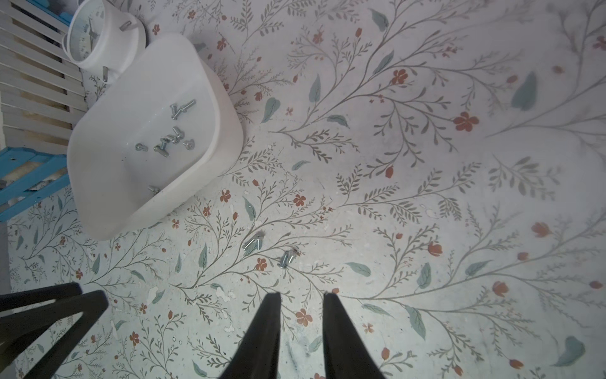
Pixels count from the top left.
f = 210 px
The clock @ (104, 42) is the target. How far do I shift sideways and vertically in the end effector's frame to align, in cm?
left: 29 cm / up: 12 cm

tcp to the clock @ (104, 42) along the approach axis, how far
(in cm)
29 cm

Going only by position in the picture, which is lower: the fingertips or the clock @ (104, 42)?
the fingertips

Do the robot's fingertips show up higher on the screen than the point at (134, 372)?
yes

